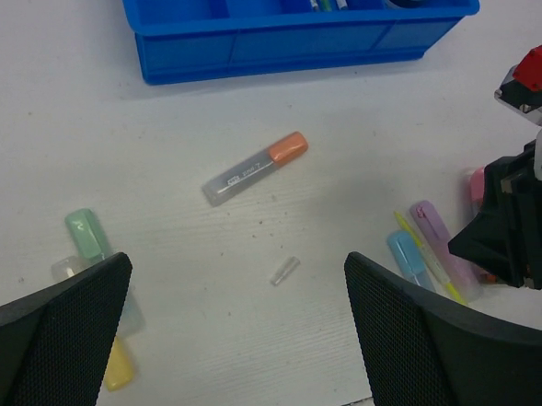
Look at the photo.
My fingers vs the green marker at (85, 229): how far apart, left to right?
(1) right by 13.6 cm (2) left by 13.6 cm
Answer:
2
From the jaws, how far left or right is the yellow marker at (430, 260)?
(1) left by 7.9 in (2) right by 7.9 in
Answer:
2
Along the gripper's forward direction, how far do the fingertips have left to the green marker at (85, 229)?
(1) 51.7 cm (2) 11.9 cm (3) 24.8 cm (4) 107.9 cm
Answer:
2
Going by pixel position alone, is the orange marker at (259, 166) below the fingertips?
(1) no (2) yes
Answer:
1
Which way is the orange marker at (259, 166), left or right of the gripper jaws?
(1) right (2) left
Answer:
1
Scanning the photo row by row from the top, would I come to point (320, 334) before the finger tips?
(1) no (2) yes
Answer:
1
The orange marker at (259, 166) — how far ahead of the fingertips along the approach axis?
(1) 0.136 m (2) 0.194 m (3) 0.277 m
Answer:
2
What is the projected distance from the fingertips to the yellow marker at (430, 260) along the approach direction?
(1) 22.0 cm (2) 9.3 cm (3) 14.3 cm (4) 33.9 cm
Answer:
3
